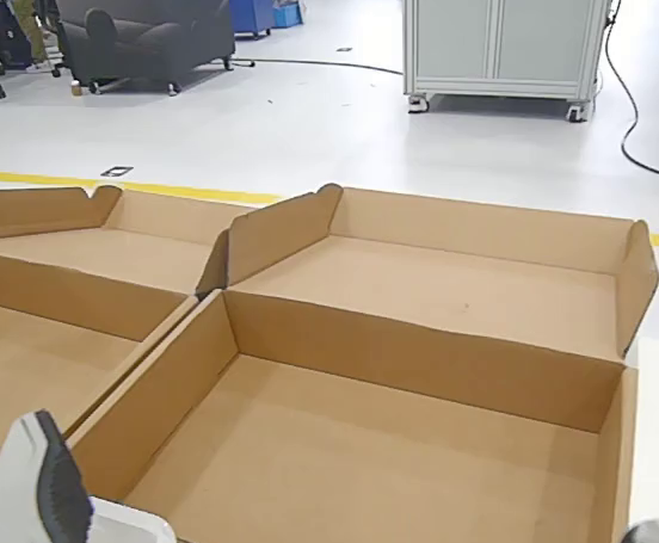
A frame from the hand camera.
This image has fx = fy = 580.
Please report the distance between the lens and the point at [525, 383]. (Unit: mm) Digits only.
404

What depth would a depth sensor at the camera report for the point at [503, 198]? (Unit: mm) Digits only.
2101

Straight-line distance, the point at [45, 217] to the point at [316, 506]? (Unit: mm) Digits only.
513

hey which is further back, the point at [316, 506] or the point at [188, 388]
point at [188, 388]

the depth at the point at [45, 217]? (Unit: mm) Digits only.
704

Please report the distance between the lens and the point at [350, 147]. (Unit: mm) Digits only.
2666

How far does the camera sit from the point at [105, 172]? (Unit: mm) Digits only.
2652

